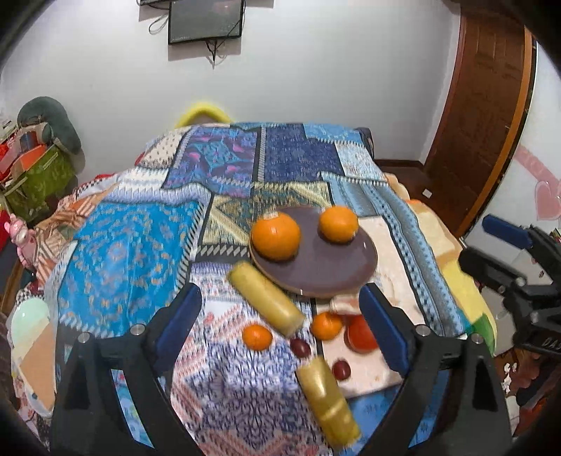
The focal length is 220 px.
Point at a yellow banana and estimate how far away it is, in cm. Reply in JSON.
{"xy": [267, 298], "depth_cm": 23.3}
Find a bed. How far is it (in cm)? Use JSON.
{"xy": [133, 246], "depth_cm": 25.8}
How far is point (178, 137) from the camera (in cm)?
47.5
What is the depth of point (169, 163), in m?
0.427
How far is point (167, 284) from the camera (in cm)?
25.1
